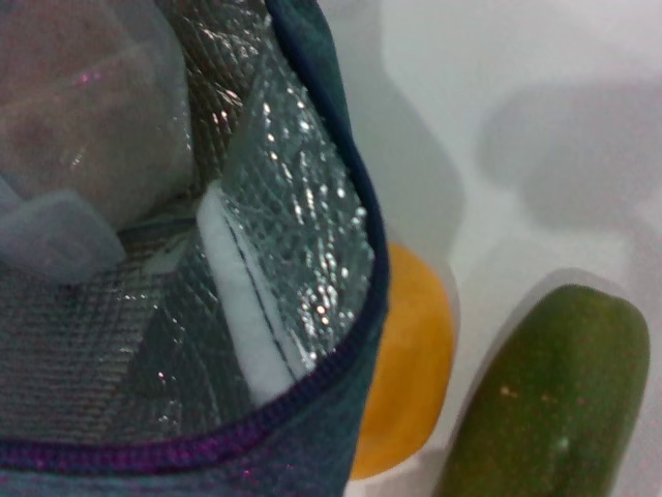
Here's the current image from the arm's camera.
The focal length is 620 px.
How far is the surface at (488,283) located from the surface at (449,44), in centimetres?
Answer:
9.6 centimetres.
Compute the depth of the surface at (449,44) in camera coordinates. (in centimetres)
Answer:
24.6 centimetres.
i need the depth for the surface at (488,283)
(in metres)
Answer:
0.224 metres.
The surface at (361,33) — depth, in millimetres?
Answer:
254 millimetres.
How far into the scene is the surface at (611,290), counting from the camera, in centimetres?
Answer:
21.6 centimetres.
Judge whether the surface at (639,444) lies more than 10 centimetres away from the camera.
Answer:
Yes.
